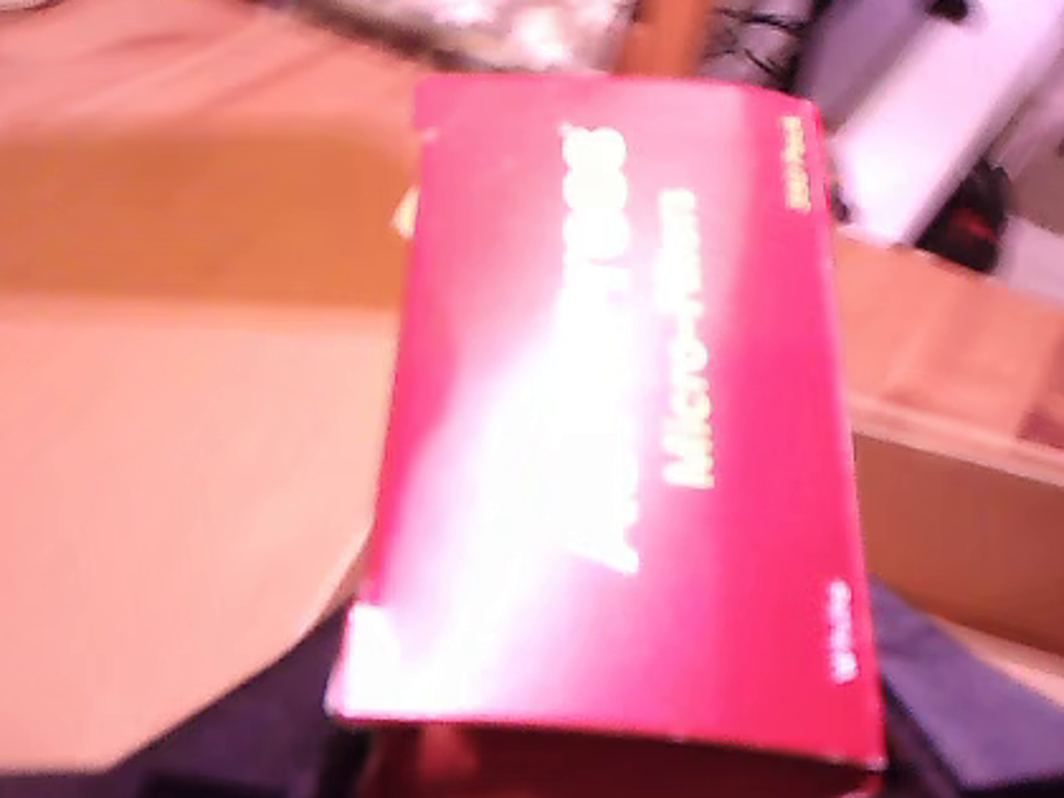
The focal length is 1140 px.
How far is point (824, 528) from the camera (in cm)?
8.2
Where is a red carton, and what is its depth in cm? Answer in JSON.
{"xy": [609, 637], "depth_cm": 7.5}
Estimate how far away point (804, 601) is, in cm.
7.9
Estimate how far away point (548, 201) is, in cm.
9.4
